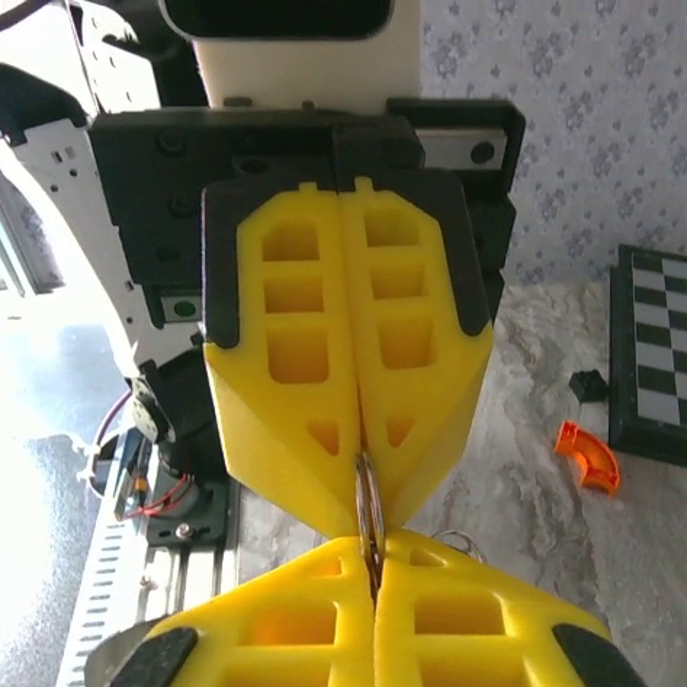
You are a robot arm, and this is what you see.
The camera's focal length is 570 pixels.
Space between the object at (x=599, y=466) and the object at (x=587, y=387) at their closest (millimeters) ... 54
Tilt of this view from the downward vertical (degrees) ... 48
